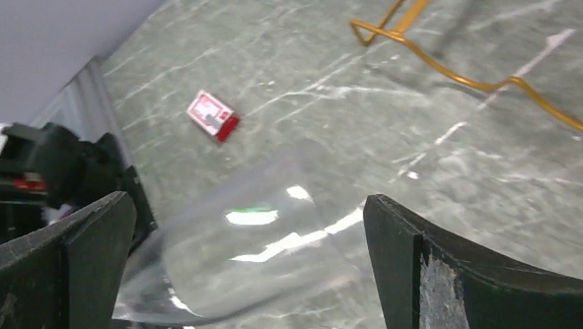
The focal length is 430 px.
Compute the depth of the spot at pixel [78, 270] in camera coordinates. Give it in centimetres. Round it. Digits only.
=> 10
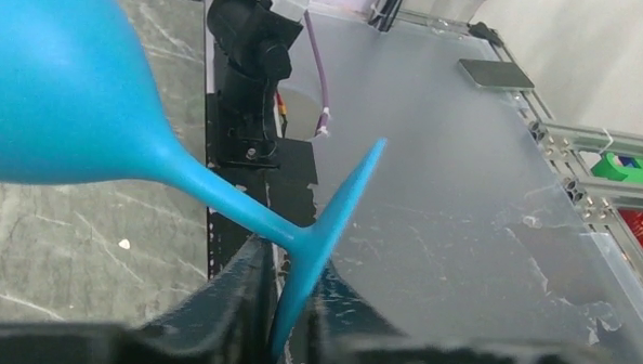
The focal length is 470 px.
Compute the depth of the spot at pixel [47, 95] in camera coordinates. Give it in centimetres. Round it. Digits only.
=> 11
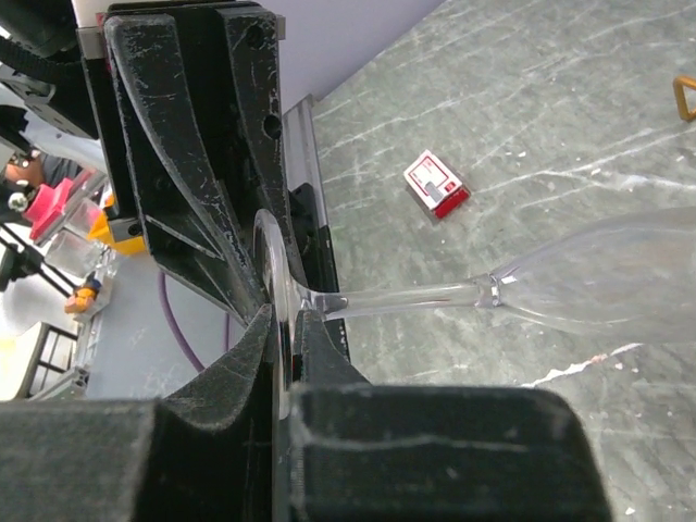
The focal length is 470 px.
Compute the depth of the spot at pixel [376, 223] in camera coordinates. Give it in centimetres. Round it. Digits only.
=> 50
